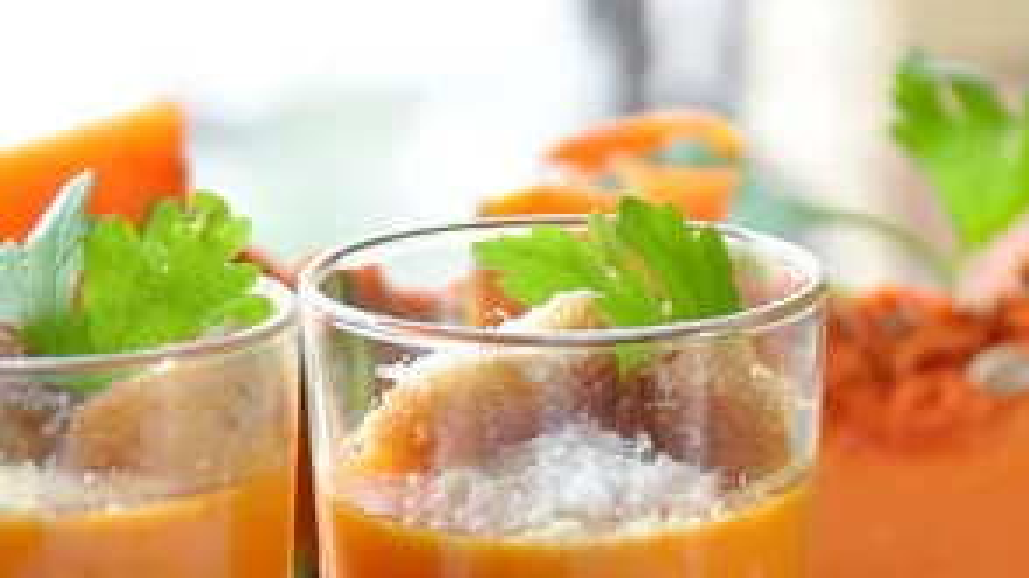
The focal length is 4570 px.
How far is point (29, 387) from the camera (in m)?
0.612
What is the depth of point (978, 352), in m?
0.829
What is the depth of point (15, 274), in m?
0.631
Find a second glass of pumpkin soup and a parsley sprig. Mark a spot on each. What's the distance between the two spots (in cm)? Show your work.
Second glass of pumpkin soup: pixel (575, 523), depth ≈ 62.8 cm
Parsley sprig: pixel (621, 264), depth ≈ 64.3 cm
Offset across the image ≈ 3.7 cm
Depth offset = 64.3 - 62.8 = 1.5 cm
Straight-line distance = √(offset across the image² + depth offset²) = √(3.7² + 1.5²) = 4.0 cm
